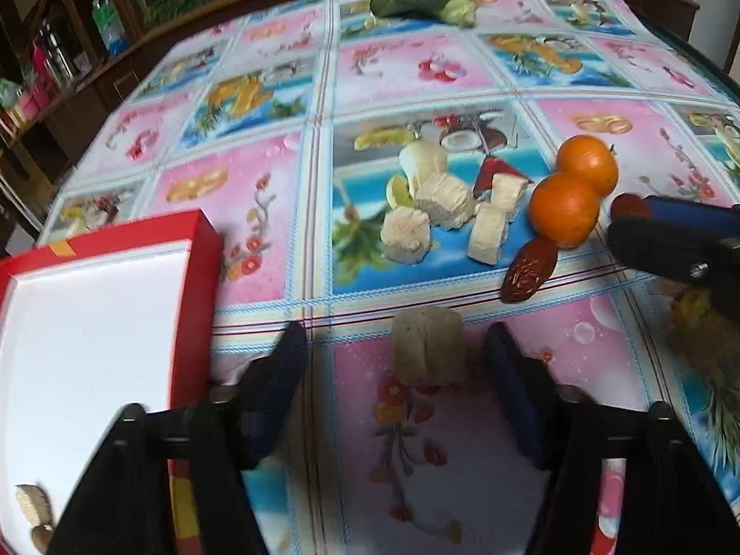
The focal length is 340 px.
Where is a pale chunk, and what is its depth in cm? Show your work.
Pixel: (444, 197)
Edge pixels: (426, 181), (466, 220)
Span in the image = √((466 - 426)² + (220 - 181)²) = 56 px
Actual span ≈ 2.4 cm
Distance from the camera = focal length · actual span / span in the image = 340 · 2.4 / 56 = 14.6 cm
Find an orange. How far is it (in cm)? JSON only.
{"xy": [564, 204], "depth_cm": 12.4}
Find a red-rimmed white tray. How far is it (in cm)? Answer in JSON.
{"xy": [135, 338], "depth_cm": 12.7}
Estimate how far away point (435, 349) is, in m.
0.104
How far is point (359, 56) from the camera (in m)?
0.281
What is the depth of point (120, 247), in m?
0.153
